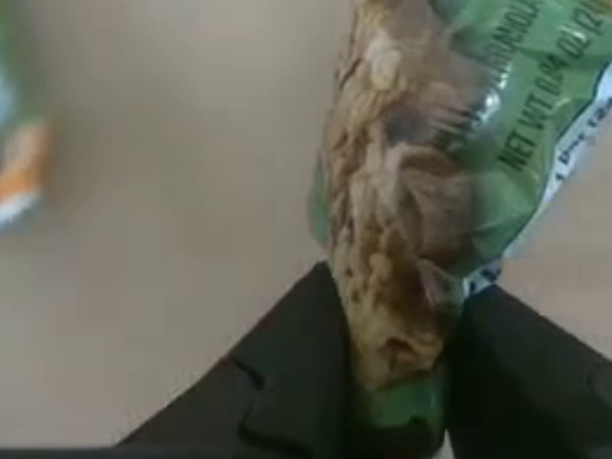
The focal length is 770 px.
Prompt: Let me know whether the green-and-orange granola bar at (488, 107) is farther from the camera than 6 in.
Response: no

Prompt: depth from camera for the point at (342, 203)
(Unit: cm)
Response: about 9.4 cm

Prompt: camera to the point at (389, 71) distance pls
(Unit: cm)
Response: about 8.9 cm

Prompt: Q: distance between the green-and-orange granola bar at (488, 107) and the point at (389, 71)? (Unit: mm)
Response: about 12 mm

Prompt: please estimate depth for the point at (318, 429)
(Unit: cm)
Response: about 6.6 cm

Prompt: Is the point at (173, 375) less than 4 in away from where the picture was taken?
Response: no

